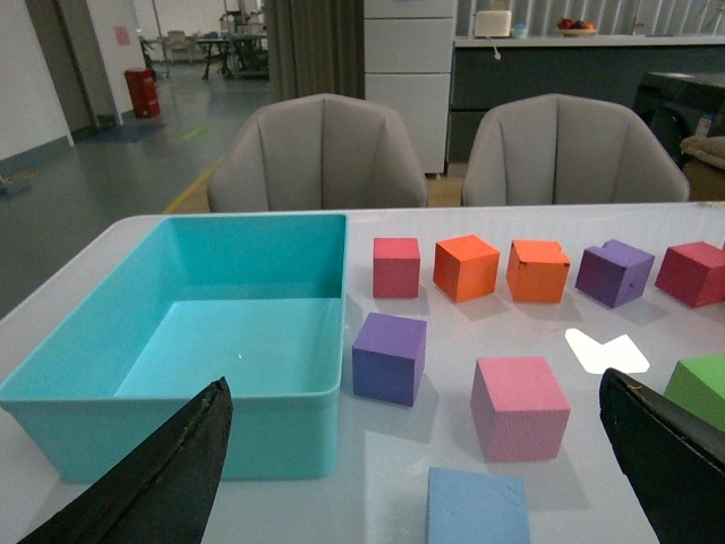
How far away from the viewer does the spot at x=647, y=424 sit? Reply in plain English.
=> The estimated depth of the spot at x=647, y=424 from the camera is 8.3 cm.
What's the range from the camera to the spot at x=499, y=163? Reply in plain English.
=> The depth of the spot at x=499, y=163 is 106.6 cm.
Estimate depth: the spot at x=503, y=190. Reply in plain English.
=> The distance between the lens and the spot at x=503, y=190 is 107.8 cm.
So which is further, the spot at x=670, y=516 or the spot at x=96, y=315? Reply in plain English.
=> Between the spot at x=670, y=516 and the spot at x=96, y=315, the one lying at greater depth is the spot at x=96, y=315.
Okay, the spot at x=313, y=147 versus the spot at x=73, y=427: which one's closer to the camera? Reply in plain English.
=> Comparing the spot at x=313, y=147 with the spot at x=73, y=427, the nearer to the camera is the spot at x=73, y=427.
